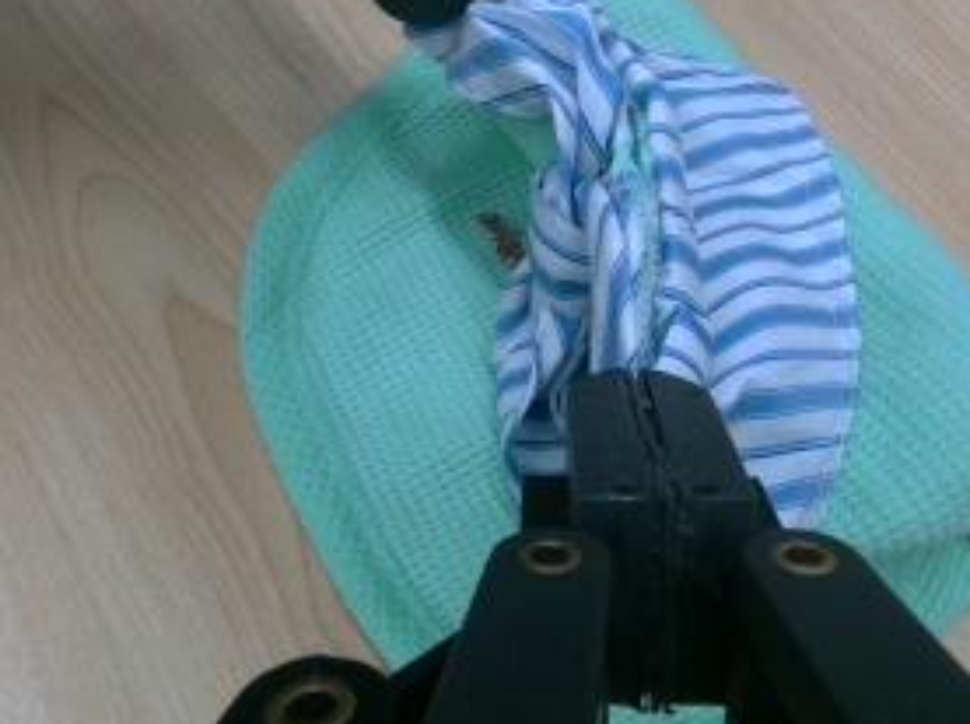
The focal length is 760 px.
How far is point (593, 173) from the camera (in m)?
0.124
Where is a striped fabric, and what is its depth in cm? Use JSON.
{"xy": [684, 278], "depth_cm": 11.5}
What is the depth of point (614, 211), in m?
0.116
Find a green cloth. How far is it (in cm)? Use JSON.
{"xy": [372, 274], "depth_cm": 17.4}
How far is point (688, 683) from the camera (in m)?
0.078
